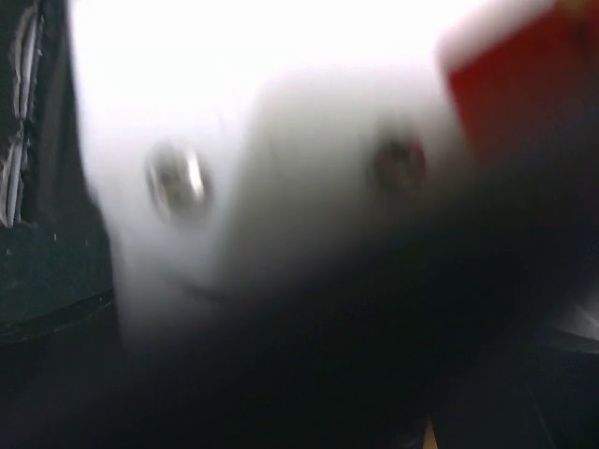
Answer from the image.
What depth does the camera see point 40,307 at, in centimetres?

21.9 cm

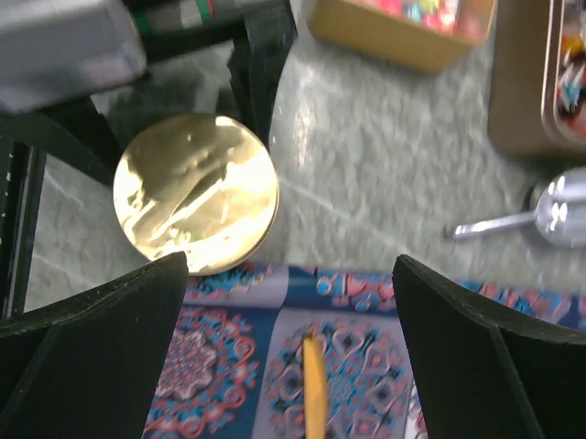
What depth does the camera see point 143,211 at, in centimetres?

17.6 cm

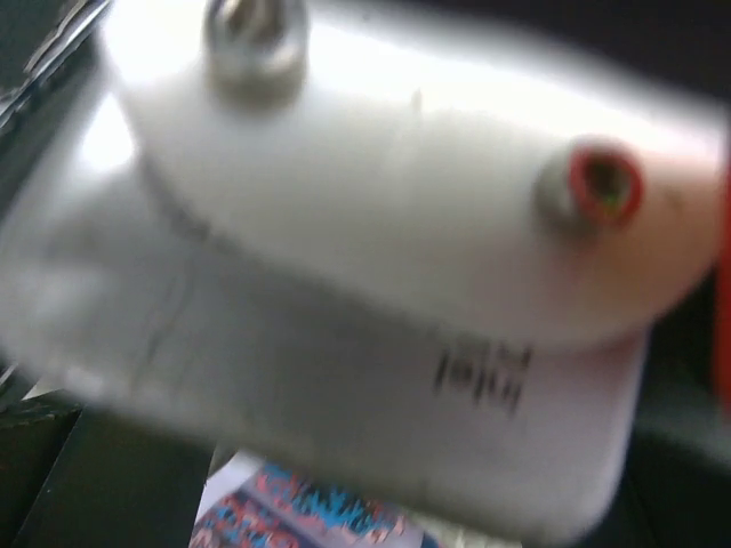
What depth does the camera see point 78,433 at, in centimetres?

6.5 cm

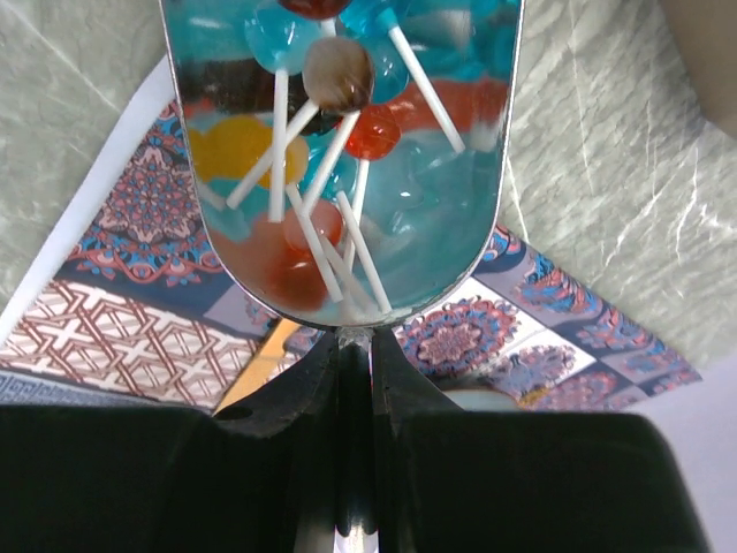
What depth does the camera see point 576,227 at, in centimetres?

28.0 cm

